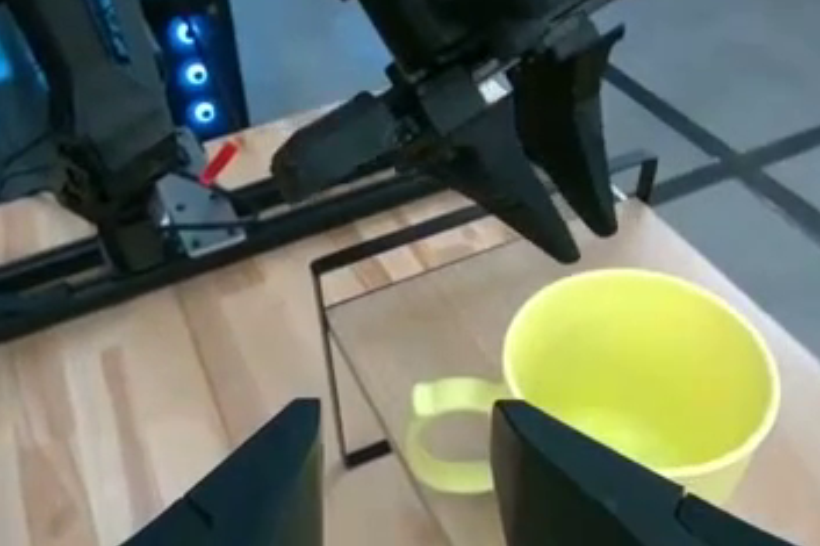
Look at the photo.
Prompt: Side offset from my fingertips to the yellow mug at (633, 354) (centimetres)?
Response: Just about 9.4 centimetres right.

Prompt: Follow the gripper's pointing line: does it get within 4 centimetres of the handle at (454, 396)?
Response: No.

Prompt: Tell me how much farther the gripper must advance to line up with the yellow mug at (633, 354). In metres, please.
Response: Looks like 0.164 metres.

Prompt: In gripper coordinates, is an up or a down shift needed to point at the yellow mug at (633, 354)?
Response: Move down.

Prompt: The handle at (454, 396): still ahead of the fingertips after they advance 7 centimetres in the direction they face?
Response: Yes.

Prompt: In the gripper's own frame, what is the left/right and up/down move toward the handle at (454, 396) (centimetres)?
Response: It's 2.5 centimetres right and 7.4 centimetres down.

